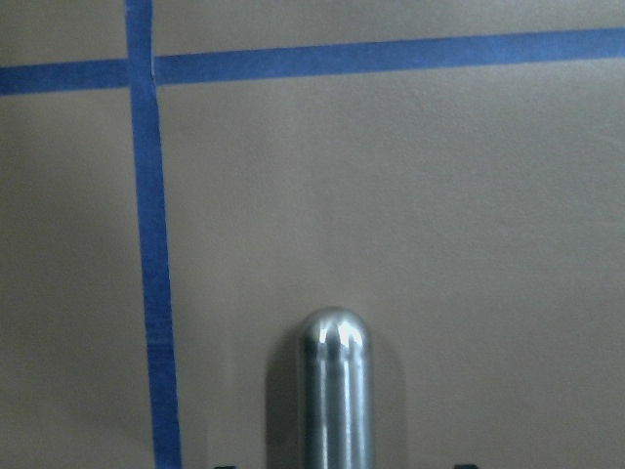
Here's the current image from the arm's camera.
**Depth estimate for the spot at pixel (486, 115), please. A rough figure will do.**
15 cm

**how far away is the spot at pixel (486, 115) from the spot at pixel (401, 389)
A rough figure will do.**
10 cm

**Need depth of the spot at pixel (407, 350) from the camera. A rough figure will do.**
16 cm

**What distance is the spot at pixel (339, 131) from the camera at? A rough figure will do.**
15 cm

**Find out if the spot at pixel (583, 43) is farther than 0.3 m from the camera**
no

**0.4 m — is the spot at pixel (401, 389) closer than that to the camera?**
yes

